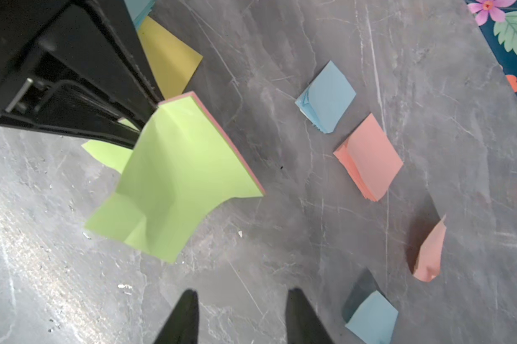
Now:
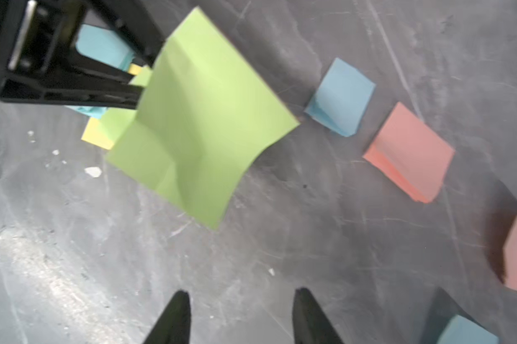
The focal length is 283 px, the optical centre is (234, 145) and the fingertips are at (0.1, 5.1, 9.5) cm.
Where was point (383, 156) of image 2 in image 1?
[349, 157]
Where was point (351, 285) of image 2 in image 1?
[301, 255]
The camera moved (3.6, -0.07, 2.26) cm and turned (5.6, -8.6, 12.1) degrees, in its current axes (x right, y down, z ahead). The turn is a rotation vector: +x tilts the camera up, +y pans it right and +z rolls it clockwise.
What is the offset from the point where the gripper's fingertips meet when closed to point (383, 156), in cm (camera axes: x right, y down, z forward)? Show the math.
Match in image 1: (349, 157)
Lens distortion: small
Without the rotation = (349, 157) rotated by (-5.6, 8.6, -12.1) degrees = (406, 156)
Parallax in x = 406 - 383 = 23 px
Pixels from centre = 406 - 234 = 172 px
Depth = (focal length · move right - pixels from centre · move ahead) / parallax = (283 · 3.6 - 172 · 2.26) / 23 = (1018.8 - 388.72) / 23 = 630.08 / 23 = 27.4 cm
Right of the camera = (x - centre x) · depth / focal length = (383 - 234) · 27.4 / 283 = 14.4 cm
Down from the camera = (y - centre y) · depth / focal length = (156 - 145) · 27.4 / 283 = 1.1 cm
Offset = (right, down, depth) - fingertips = (14.4, 1.1, 27.4) - (0.1, 5.1, 9.5) = (14.3, -4.0, 17.9) cm
Would closing now pinch that exact spot? no
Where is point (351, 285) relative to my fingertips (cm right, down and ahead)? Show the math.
Match in image 1: (301, 255)
Lens distortion: small
Without the rotation = (301, 255) rotated by (-5.6, 8.6, -12.1) degrees = (379, 272)
Parallax in x = 379 - 351 = 28 px
Pixels from centre = 379 - 234 = 145 px
Depth = (focal length · move right - pixels from centre · move ahead) / parallax = (283 · 3.6 - 145 · 2.26) / 28 = (1018.8 - 327.7) / 28 = 691.1 / 28 = 24.7 cm
Right of the camera ≈ 10.2 cm
Down from the camera ≈ 11.5 cm
Offset = (right, down, depth) - fingertips = (10.2, 11.5, 24.7) - (0.1, 5.1, 9.5) = (10.1, 6.4, 15.2) cm
Would closing now pinch that exact spot? no
